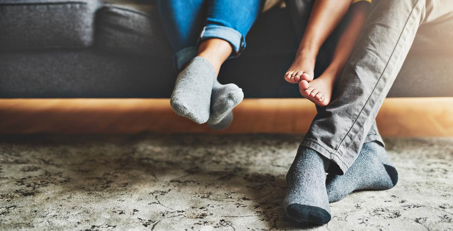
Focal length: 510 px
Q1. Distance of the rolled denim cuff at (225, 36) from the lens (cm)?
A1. 149.6

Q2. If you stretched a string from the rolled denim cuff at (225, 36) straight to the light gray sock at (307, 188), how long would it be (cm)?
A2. 55.5

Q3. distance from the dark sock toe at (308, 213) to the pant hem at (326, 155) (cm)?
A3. 17.9

